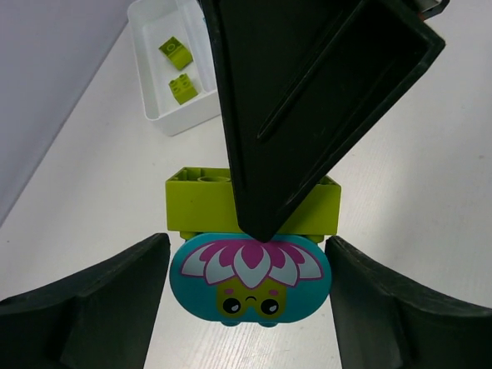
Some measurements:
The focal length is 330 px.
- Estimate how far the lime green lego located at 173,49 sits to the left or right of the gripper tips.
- left by 0.124 m
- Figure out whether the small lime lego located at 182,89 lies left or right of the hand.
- left
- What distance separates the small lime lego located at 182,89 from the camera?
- 0.465 m
